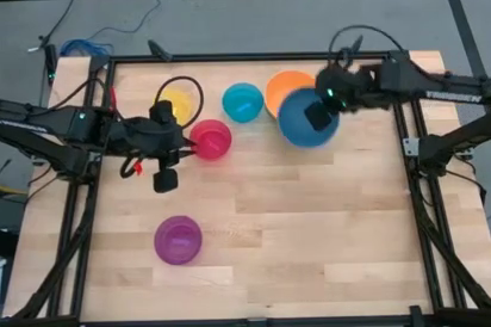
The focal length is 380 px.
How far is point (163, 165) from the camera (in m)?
0.772
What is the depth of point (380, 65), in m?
0.713
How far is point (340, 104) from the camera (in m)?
0.835
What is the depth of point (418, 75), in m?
0.692
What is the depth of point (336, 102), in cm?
84.5
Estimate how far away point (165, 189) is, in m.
0.748
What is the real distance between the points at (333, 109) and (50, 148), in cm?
64.8
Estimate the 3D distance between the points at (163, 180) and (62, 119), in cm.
21.6
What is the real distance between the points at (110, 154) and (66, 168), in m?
0.249
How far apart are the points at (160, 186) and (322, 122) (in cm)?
37.3
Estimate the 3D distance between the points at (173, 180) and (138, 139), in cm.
13.8
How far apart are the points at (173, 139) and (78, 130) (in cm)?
16.6
